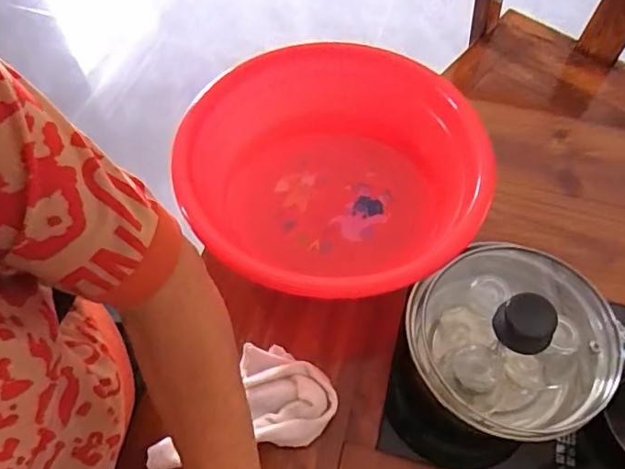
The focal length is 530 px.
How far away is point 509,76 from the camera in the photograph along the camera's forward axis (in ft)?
3.930

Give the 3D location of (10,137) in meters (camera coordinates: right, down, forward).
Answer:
(-0.124, -0.040, 0.216)

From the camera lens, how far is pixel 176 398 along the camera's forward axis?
0.312 meters

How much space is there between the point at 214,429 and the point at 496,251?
289 mm

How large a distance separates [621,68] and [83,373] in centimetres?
127.9

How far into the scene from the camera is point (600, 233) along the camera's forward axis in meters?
0.583

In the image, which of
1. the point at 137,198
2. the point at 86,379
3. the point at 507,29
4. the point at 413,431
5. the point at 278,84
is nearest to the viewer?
the point at 137,198

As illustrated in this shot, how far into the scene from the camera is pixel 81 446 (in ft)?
1.224

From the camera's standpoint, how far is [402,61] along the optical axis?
0.580m

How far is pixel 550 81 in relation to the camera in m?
1.201

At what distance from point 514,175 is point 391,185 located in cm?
14.7

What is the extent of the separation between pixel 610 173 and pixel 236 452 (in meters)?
0.551

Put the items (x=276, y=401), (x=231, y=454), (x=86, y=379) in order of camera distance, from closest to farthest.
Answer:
1. (x=231, y=454)
2. (x=86, y=379)
3. (x=276, y=401)

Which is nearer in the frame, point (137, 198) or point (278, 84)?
point (137, 198)

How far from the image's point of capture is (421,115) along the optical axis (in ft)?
1.928

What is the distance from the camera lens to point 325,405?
0.451m

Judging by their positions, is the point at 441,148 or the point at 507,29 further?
the point at 507,29

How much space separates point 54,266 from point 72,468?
191 mm

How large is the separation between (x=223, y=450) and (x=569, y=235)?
17.56 inches

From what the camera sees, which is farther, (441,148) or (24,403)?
(441,148)

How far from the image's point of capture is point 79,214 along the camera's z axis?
0.249 metres

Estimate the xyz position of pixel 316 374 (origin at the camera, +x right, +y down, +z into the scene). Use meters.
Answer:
(0.003, 0.125, 0.468)

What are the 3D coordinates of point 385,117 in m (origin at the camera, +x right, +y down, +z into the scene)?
(0.086, -0.138, 0.620)
